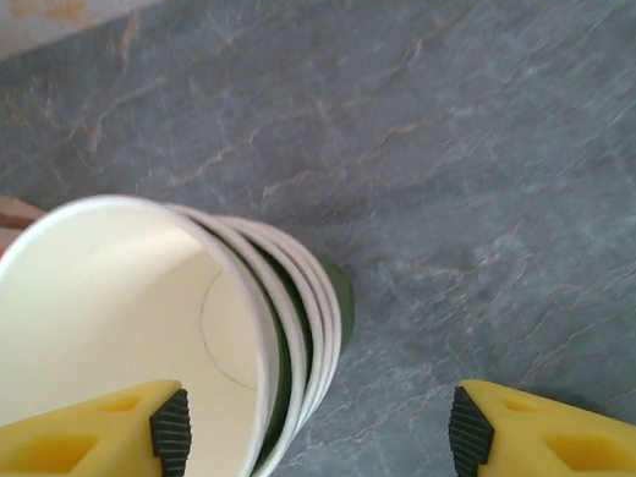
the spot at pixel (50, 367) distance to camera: 14.7 cm
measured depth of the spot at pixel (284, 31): 30.3 cm
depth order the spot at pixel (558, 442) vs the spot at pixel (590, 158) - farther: the spot at pixel (590, 158)
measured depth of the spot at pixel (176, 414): 8.9 cm
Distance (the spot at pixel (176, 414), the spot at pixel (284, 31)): 27.1 cm
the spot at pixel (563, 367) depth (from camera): 25.3 cm
